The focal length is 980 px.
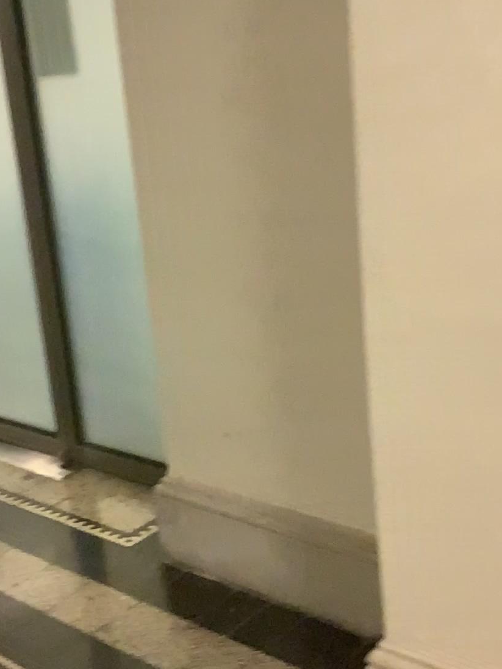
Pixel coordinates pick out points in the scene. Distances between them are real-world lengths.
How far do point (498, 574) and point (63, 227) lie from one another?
220 cm

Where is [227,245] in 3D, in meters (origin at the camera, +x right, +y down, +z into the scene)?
(-0.06, -0.24, 2.60)

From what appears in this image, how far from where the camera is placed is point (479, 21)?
1611 mm

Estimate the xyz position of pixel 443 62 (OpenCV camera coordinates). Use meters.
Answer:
(0.32, -0.46, 1.67)

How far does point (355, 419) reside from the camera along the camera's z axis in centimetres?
250

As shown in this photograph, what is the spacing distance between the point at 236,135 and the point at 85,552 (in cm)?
144

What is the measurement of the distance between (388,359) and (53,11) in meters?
2.00

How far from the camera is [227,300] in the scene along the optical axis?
2.64 m

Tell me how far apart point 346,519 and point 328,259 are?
2.28 feet

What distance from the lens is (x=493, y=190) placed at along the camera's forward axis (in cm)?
167

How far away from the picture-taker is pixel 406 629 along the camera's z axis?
6.65ft

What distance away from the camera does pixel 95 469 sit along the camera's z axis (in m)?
3.68

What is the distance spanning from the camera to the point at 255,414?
8.98 ft

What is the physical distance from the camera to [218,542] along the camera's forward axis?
2.89 meters

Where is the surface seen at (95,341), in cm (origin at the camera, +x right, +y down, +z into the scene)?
(-58, 3, 360)

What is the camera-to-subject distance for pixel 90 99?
10.8 feet
